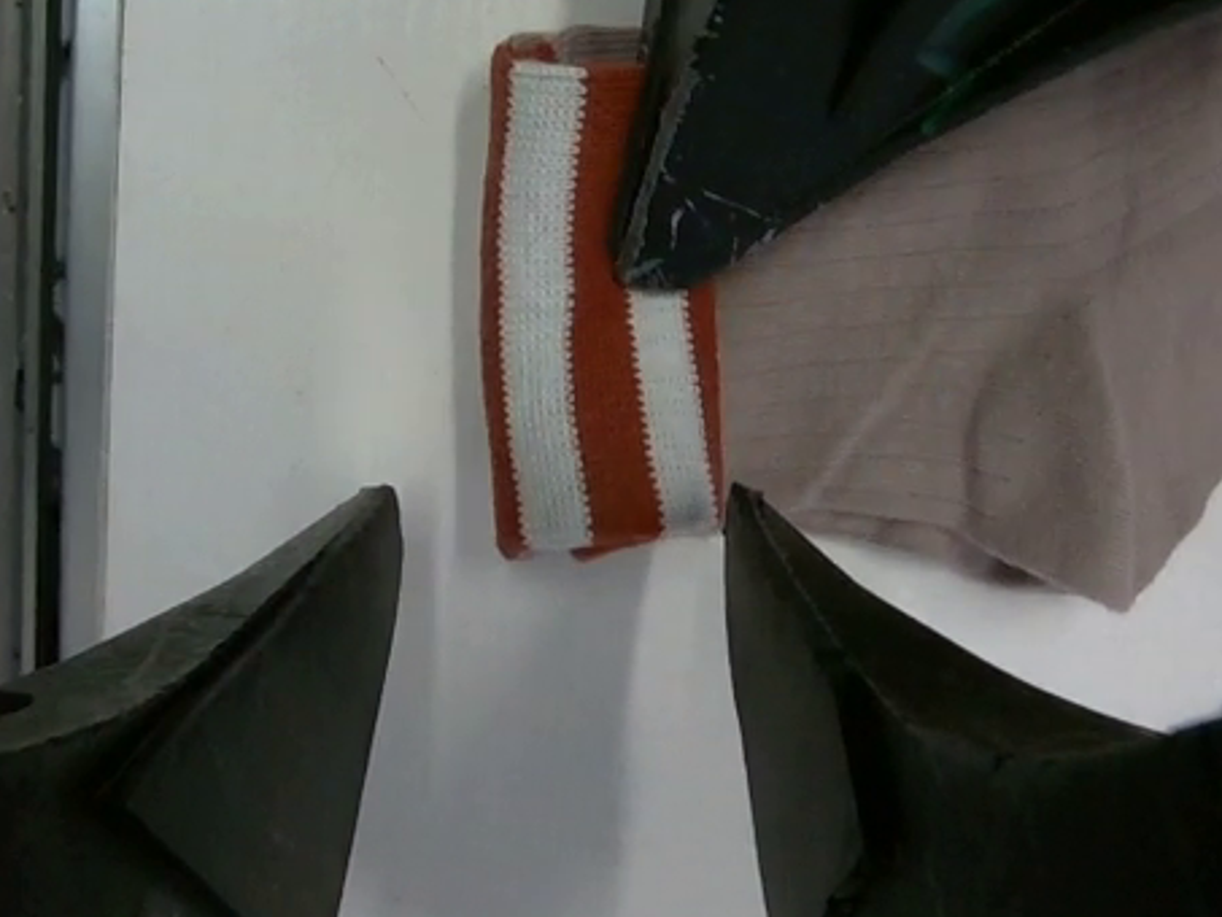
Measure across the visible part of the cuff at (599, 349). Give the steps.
Physical size ≈ 7.8 cm
Edges: (589, 30), (606, 547)
Size in the image = √((606 - 589)² + (547 - 30)²) = 517 px
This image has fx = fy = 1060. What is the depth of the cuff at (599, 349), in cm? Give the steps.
Depth = focal length · physical size / size in the image = 1060 · 7.8 / 517 = 16.0 cm
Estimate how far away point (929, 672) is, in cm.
8.4
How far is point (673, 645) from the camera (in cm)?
18.9
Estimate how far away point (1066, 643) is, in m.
0.201
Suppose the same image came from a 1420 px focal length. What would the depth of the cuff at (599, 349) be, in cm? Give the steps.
Depth = focal length · physical size / size in the image = 1420 · 7.8 / 517 = 21.4 cm
